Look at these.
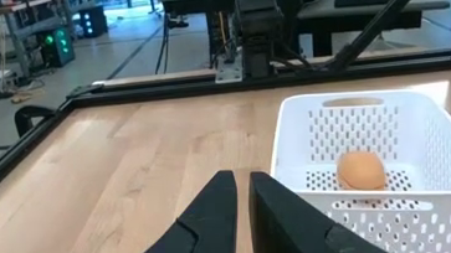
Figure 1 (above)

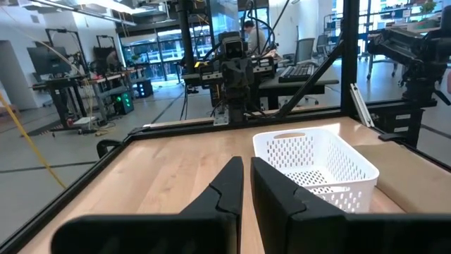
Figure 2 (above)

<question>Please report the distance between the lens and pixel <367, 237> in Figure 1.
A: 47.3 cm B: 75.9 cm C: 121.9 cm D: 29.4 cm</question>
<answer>D: 29.4 cm</answer>
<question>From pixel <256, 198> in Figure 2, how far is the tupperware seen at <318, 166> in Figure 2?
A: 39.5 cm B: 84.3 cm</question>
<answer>A: 39.5 cm</answer>
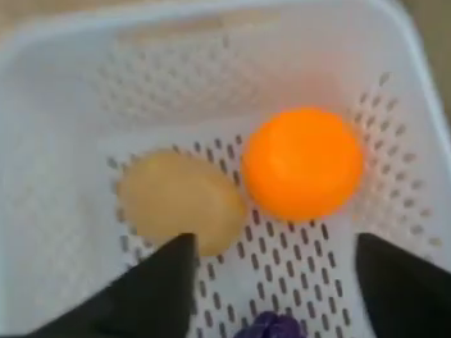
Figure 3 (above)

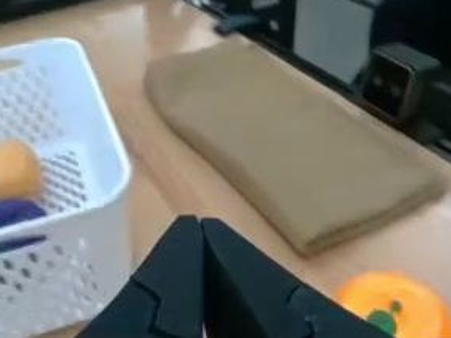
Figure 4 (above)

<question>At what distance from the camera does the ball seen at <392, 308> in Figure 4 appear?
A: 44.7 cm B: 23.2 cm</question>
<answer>B: 23.2 cm</answer>
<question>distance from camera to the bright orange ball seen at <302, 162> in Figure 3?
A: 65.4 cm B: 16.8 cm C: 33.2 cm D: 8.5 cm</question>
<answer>B: 16.8 cm</answer>
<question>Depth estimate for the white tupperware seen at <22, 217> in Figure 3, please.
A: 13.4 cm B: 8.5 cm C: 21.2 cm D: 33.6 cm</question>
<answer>A: 13.4 cm</answer>
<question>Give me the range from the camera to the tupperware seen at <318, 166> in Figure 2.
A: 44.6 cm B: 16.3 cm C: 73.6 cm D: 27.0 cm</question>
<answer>A: 44.6 cm</answer>
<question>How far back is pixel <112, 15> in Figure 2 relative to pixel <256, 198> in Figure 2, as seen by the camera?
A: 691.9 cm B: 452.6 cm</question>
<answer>B: 452.6 cm</answer>
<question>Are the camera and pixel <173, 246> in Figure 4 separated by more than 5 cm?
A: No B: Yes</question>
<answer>B: Yes</answer>
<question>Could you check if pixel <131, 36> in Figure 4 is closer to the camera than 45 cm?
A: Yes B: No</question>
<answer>B: No</answer>
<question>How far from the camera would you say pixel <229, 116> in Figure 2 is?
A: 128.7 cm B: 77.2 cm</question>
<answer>B: 77.2 cm</answer>
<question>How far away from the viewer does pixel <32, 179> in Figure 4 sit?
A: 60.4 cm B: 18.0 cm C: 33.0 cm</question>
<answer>C: 33.0 cm</answer>
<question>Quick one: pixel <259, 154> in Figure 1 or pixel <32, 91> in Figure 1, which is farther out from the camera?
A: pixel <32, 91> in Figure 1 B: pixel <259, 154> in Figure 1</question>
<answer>A: pixel <32, 91> in Figure 1</answer>
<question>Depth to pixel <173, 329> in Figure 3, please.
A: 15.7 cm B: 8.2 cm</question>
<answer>B: 8.2 cm</answer>
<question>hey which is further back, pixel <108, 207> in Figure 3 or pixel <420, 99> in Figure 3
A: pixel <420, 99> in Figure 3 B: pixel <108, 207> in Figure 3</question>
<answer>B: pixel <108, 207> in Figure 3</answer>
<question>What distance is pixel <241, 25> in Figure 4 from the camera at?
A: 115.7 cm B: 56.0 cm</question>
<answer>B: 56.0 cm</answer>
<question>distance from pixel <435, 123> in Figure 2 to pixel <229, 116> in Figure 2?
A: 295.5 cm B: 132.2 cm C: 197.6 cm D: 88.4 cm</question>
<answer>A: 295.5 cm</answer>
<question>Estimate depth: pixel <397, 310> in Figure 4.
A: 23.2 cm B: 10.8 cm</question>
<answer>A: 23.2 cm</answer>
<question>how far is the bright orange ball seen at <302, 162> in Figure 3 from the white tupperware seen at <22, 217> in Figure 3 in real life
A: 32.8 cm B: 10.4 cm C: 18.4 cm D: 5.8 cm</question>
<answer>B: 10.4 cm</answer>
